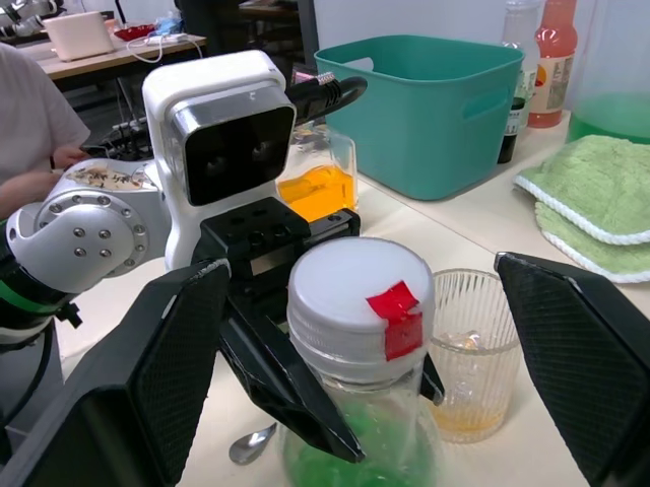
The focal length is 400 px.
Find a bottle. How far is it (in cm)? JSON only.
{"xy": [556, 35], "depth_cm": 54.5}
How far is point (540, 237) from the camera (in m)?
0.42
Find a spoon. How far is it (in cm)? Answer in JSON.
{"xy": [249, 446], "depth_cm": 26.3}
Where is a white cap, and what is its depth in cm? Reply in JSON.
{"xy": [337, 332], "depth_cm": 8.8}
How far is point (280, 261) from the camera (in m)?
0.17
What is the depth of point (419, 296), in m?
0.09
